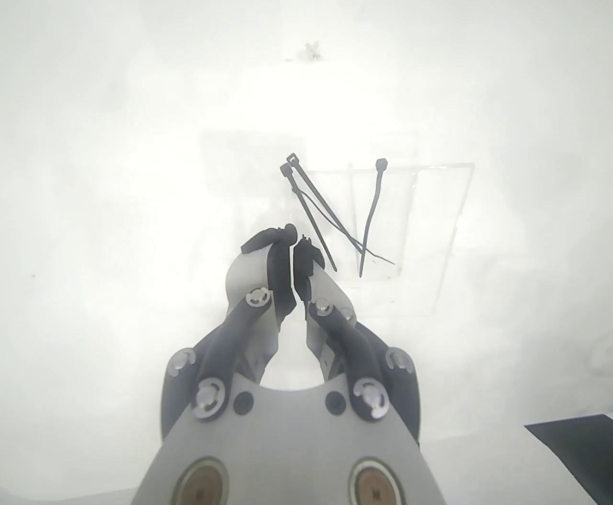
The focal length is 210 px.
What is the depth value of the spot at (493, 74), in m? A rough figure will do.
0.13 m.

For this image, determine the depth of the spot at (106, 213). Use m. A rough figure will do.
0.15 m.

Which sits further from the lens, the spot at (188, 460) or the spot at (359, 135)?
The spot at (359, 135).

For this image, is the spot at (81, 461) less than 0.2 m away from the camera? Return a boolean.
False

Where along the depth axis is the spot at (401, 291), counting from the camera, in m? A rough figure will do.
0.18 m.

